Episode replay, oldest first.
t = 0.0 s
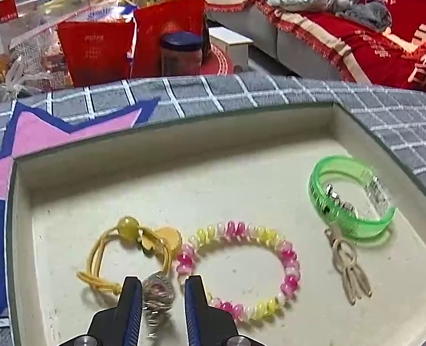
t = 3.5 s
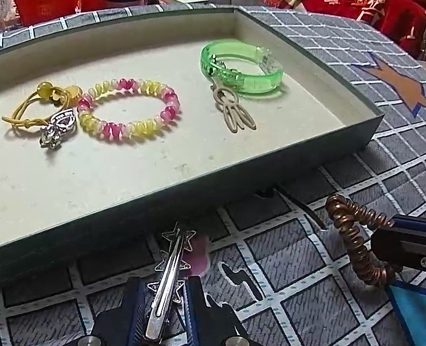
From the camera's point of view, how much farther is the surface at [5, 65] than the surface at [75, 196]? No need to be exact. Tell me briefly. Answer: Close to 6 cm.
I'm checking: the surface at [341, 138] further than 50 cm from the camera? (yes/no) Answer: No.
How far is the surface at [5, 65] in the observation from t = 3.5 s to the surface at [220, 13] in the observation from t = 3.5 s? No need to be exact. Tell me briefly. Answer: 23 cm
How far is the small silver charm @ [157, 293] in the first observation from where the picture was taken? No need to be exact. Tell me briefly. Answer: Somewhere near 15 cm.
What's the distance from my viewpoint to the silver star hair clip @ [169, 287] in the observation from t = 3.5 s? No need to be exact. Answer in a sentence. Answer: It's about 13 cm away.
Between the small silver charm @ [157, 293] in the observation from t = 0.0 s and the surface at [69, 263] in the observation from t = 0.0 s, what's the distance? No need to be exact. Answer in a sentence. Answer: It's about 6 cm.
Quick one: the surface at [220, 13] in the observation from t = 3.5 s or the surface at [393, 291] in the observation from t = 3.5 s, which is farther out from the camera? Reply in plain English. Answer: Looks like the surface at [220, 13] in the observation from t = 3.5 s.
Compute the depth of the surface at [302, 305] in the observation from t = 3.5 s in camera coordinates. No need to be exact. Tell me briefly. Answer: 14 cm from the camera.
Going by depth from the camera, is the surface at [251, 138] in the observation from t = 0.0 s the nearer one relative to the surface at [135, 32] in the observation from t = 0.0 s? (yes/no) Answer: Yes.
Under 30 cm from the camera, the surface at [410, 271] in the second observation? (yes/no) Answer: Yes.
